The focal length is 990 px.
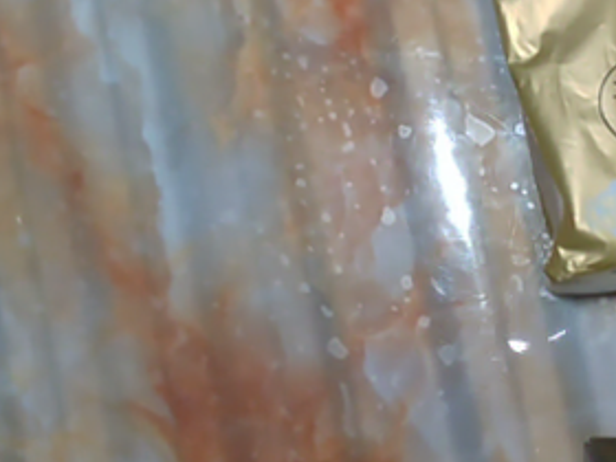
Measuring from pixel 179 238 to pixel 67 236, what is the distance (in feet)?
0.154

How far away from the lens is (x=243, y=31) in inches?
16.30

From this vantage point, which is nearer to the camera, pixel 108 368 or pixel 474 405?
pixel 474 405

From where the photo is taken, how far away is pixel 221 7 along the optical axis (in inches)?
16.42

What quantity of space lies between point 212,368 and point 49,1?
0.168 metres

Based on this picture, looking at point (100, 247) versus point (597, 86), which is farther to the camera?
point (100, 247)

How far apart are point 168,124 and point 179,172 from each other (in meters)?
0.021

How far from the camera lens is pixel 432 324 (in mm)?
386

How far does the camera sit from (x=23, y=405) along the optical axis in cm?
42.5

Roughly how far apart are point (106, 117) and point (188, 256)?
0.221 feet

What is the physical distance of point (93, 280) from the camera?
1.383 feet

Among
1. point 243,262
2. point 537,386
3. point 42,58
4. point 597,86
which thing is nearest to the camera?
point 597,86

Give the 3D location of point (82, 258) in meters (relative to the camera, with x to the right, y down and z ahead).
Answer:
(-0.090, 0.011, 0.424)

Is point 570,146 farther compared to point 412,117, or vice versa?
point 412,117

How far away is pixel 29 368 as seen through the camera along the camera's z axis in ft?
1.395

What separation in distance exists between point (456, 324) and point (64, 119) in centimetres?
18.2

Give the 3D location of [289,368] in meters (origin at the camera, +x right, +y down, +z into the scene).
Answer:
(-0.007, 0.054, 0.399)

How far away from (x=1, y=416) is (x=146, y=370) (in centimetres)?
6.3

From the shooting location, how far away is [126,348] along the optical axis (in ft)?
1.365

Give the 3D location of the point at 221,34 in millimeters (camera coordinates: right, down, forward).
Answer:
(-35, -80, 416)

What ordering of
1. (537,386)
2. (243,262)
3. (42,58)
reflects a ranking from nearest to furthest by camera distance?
(537,386), (243,262), (42,58)

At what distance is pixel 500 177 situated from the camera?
38.3cm

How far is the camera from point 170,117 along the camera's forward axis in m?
0.419
